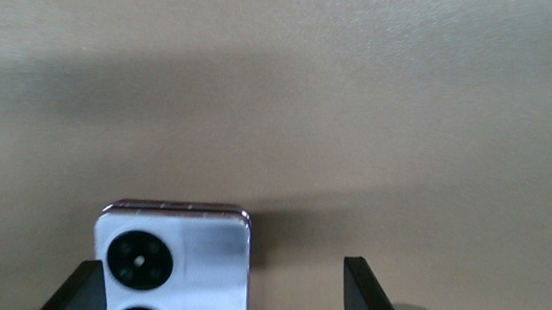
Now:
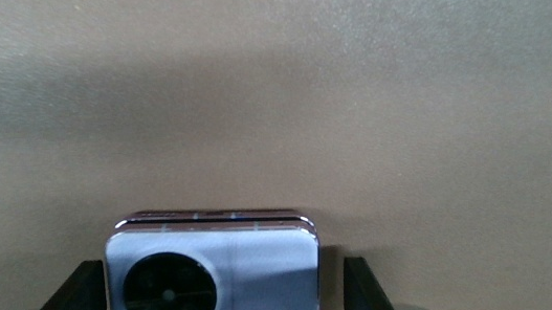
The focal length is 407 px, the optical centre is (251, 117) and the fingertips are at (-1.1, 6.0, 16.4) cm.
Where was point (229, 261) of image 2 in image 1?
[183, 239]
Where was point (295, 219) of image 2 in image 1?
[235, 212]
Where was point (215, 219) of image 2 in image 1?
[176, 208]
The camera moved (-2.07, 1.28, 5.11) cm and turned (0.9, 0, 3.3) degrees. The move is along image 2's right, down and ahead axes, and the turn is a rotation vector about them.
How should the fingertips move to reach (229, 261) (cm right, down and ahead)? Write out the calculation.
Match in image 1: (183, 239)
Lens distortion: small
With the camera's turn undone = (183, 239) rotated by (-0.9, 0, -3.3) degrees = (190, 250)
Shift in x = 190 - 229 = -39 px
Pixels from centre = 190 - 251 = -61 px
Depth = (focal length * move right - pixels from centre * move ahead) / shift = (407 * (-2.07) - (-61) * 5.11) / (-39) = (-842.49 - (-311.71)) / (-39) = -530.78 / (-39) = 13.6 cm
Right of the camera = (x - centre x) * depth / focal length = (229 - 251) * 13.6 / 407 = -0.7 cm
Down from the camera = (y - centre y) * depth / focal length = (261 - 117) * 13.6 / 407 = 4.8 cm
From the fingertips = (right, down, depth) - fingertips = (-0.7, 4.8, 13.6) - (-1.1, 6.0, 16.4) = (0.4, -1.2, -2.8) cm
Is that point where the fingertips would close? maybe
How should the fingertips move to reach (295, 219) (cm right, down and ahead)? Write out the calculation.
Match in image 1: (235, 212)
Lens distortion: small
With the camera's turn undone = (235, 212) rotated by (-0.9, 0, -3.3) degrees = (241, 220)
Shift in x = 241 - 295 = -54 px
Pixels from centre = 241 - 251 = -10 px
Depth = (focal length * move right - pixels from centre * move ahead) / shift = (407 * (-2.07) - (-10) * 5.11) / (-54) = (-842.49 - (-51.1)) / (-54) = -791.39 / (-54) = 14.7 cm
Right of the camera = (x - centre x) * depth / focal length = (295 - 251) * 14.7 / 407 = 1.6 cm
Down from the camera = (y - centre y) * depth / focal length = (219 - 117) * 14.7 / 407 = 3.7 cm
From the fingertips = (right, down, depth) - fingertips = (1.6, 3.7, 14.7) - (-1.1, 6.0, 16.4) = (2.7, -2.3, -1.7) cm
Is that point where the fingertips would close? no
